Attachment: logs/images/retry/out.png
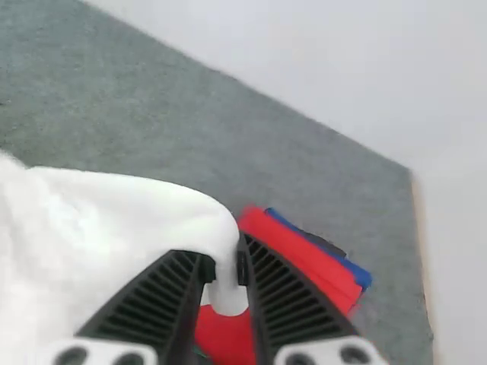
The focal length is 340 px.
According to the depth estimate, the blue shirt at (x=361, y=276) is 36.9 centimeters from the camera.
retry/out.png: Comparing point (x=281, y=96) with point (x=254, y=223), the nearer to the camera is point (x=254, y=223).
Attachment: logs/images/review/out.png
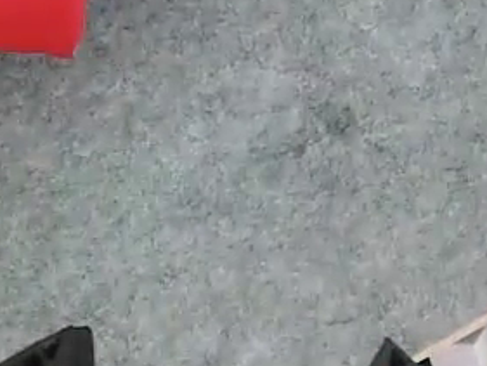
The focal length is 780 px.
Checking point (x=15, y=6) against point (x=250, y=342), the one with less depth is point (x=15, y=6).
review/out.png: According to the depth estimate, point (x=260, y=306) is 30.0 centimeters from the camera.
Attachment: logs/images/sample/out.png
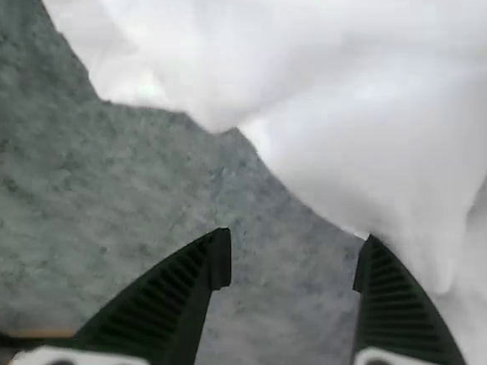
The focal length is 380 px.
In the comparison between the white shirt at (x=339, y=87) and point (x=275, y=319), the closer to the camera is the white shirt at (x=339, y=87).
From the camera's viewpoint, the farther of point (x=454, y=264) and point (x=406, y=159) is point (x=454, y=264).
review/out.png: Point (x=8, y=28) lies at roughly 19.9 centimeters from the camera.
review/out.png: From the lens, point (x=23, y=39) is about 20.3 centimeters away.
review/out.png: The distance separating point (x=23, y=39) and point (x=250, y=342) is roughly 15.1 centimeters.
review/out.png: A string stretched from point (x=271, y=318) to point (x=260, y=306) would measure 0.7 centimeters.
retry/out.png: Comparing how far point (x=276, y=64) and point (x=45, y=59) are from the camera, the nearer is point (x=45, y=59).
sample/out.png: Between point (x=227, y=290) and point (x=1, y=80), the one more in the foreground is point (x=1, y=80).
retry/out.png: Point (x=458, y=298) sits 52.4 centimeters from the camera.
